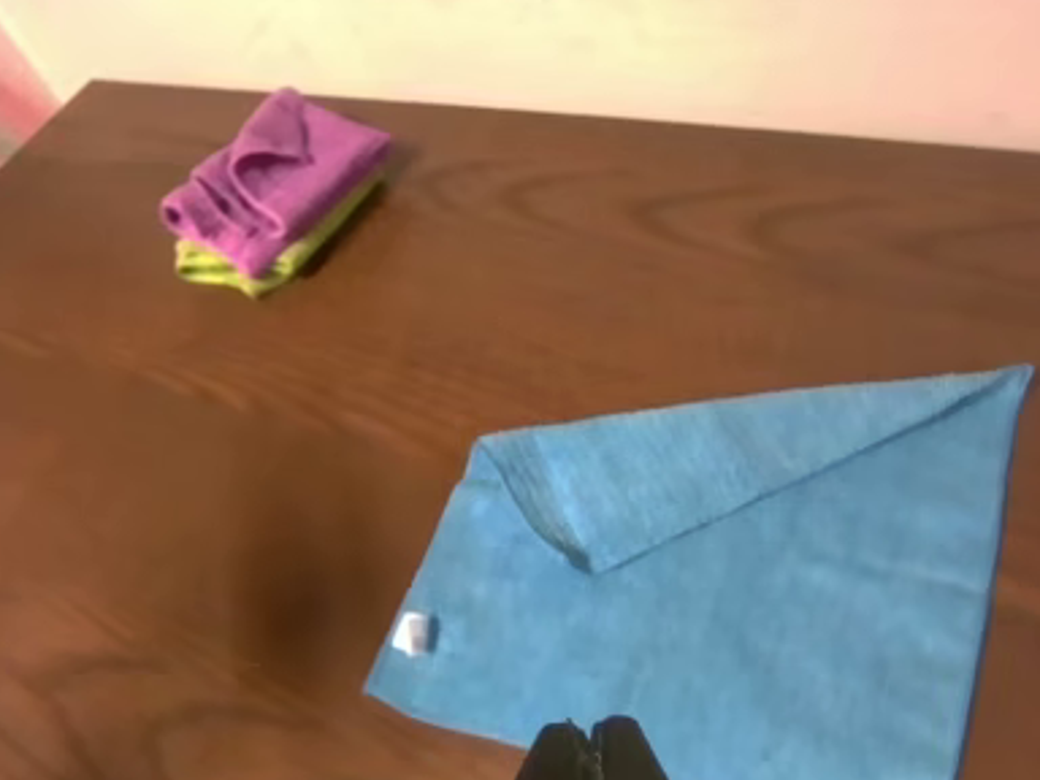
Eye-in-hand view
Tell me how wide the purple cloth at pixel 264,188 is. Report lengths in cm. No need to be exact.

around 9 centimetres

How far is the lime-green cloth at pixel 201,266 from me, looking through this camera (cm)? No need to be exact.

around 70 centimetres

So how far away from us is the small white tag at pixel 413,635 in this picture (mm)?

around 498 millimetres

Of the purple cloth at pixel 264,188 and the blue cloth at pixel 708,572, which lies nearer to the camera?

the blue cloth

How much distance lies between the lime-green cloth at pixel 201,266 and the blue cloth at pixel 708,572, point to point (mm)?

around 481 millimetres

